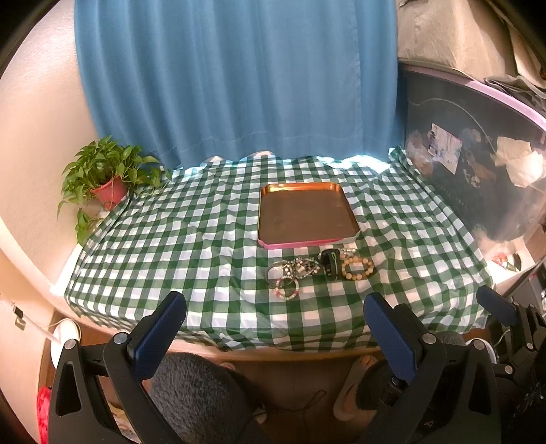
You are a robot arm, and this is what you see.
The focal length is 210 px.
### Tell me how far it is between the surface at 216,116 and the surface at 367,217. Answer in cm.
62.5

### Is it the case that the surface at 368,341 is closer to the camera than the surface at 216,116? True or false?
True

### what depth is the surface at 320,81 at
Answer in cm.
54.7

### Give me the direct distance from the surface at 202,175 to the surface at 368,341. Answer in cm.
78.8

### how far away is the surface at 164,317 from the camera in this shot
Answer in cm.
8.7

